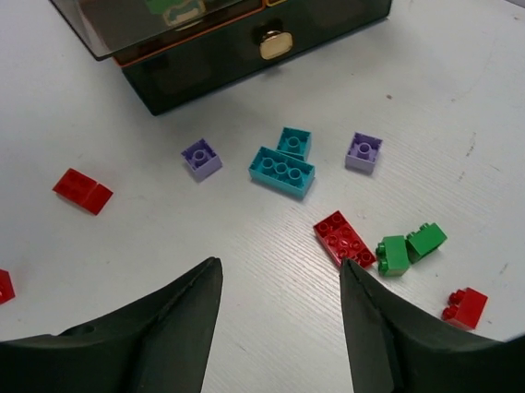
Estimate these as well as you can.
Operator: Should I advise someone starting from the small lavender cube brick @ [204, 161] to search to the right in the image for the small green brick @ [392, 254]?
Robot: yes
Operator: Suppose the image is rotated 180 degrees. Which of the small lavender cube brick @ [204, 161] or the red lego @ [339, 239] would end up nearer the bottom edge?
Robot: the small lavender cube brick
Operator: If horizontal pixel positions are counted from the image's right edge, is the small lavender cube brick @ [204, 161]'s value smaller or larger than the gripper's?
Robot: larger
